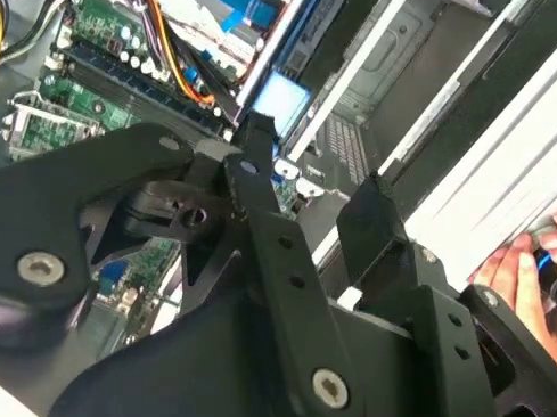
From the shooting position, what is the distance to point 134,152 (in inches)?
3.76

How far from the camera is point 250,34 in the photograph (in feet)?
0.952

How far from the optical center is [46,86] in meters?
0.370

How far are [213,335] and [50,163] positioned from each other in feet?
0.141

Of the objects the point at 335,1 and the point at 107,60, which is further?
the point at 107,60

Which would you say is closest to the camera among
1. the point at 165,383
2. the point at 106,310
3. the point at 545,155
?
the point at 165,383

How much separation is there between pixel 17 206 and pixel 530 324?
451 millimetres

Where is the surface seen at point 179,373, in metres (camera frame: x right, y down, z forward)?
(-0.014, 0.023, 0.063)

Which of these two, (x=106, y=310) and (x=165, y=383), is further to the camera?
(x=106, y=310)

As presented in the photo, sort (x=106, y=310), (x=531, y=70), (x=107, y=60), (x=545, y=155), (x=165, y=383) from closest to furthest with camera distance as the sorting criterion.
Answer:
(x=165, y=383)
(x=531, y=70)
(x=107, y=60)
(x=545, y=155)
(x=106, y=310)

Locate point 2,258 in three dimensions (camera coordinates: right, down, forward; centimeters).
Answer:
(-3.8, 0.7, 6.2)

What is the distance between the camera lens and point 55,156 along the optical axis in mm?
83

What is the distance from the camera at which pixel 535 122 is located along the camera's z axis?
14.71 inches

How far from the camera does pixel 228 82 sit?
30.4 cm

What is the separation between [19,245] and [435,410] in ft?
0.221

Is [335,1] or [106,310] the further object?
[106,310]

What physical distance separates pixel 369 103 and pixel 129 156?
1.008 feet

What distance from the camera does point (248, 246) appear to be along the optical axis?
8.5 cm

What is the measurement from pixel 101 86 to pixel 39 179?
0.316m

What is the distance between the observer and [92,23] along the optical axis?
13.52 inches

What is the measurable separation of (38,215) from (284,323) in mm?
42

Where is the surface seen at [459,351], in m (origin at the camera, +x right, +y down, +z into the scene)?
(0.034, 0.027, 0.084)

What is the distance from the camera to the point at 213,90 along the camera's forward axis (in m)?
0.300
